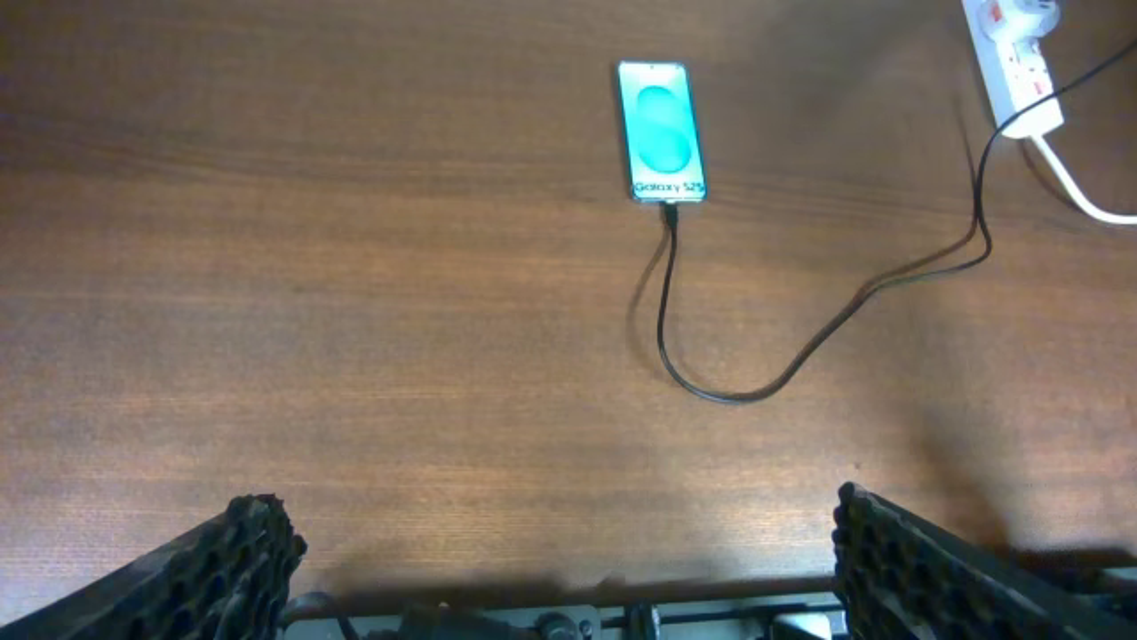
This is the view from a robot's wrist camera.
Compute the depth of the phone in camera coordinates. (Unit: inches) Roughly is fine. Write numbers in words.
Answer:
twenty-one inches
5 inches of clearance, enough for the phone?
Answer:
yes
